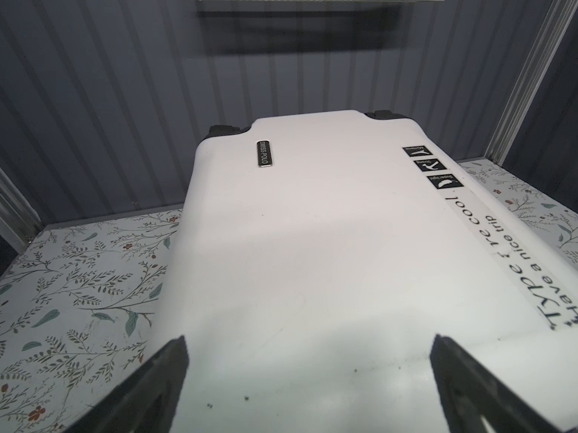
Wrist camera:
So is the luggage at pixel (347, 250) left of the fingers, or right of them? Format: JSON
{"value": "right"}
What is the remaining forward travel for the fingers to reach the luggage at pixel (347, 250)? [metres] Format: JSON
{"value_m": 0.086}
